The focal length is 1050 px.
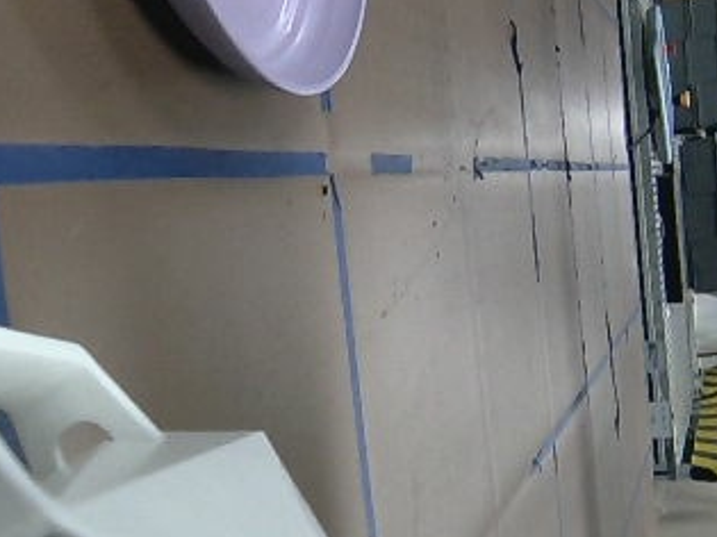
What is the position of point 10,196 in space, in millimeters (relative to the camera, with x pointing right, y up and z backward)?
(-84, 17, -251)

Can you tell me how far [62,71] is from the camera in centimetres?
27.6

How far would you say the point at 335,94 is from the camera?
476mm

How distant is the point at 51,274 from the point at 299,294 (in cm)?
16.2

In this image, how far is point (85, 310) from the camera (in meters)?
0.276

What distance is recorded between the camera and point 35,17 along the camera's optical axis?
0.266 meters

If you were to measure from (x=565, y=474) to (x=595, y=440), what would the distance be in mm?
205

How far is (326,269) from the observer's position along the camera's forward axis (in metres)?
0.445

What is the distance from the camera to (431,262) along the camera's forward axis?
603mm

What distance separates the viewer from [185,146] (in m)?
0.337

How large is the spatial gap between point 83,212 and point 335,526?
20.5cm

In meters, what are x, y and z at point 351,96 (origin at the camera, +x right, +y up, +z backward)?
(-0.004, 0.080, -0.497)

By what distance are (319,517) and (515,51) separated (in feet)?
1.923

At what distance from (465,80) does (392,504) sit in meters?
0.330

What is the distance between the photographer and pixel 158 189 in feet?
1.044

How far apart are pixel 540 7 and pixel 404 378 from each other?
60.8 centimetres

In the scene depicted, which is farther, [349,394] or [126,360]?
[349,394]

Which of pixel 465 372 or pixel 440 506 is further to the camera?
pixel 465 372

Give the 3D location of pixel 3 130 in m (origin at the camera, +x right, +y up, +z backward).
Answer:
(-0.085, 0.033, -0.250)

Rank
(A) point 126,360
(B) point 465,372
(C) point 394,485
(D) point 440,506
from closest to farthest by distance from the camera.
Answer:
(A) point 126,360 → (C) point 394,485 → (D) point 440,506 → (B) point 465,372

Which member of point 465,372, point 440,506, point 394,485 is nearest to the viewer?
point 394,485

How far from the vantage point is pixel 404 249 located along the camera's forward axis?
1.825 feet

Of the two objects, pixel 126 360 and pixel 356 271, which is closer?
pixel 126 360
